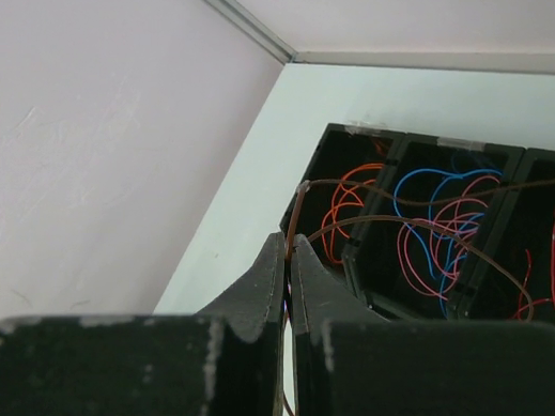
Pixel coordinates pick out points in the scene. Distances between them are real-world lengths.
> Now find how far point column 328, row 11 is from point column 79, row 287.
The distance is about 63.6 centimeters.
> the depth at point column 265, row 284?
Looks like 9.5 centimeters.
> is point column 328, row 11 more distant from the lens than point column 163, row 9
Yes or no?
no
